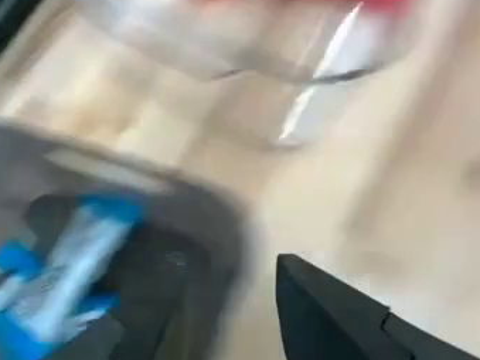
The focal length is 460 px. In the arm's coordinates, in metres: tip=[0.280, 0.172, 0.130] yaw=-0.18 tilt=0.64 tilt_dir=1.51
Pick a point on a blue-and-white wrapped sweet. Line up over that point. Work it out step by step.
Blue-and-white wrapped sweet: pixel (54, 281)
Going straight down, the gripper lands at: (235, 303)
Offset right in the picture ≈ -0.089 m
Offset up in the picture ≈ 0.009 m
Picture right, in the arm's axes = (cos(yaw), sin(yaw)) = (cos(-0.18), sin(-0.18)) = (0.984, -0.179)
Picture up, in the arm's axes = (-sin(yaw), cos(yaw)) = (0.179, 0.984)
Move = offset right × picture right + offset up × picture up = -0.089 × (0.984, -0.179) + 0.009 × (0.179, 0.984) = (-0.086, 0.025) m
Target = tip + move = (0.280, 0.172) + (-0.086, 0.025) = (0.194, 0.197) m
Length of the move = √((-0.086)² + 0.025²) = 0.090 m
Already lined up (within 0.02 m)? 0.090 ≥ 0.02, so no
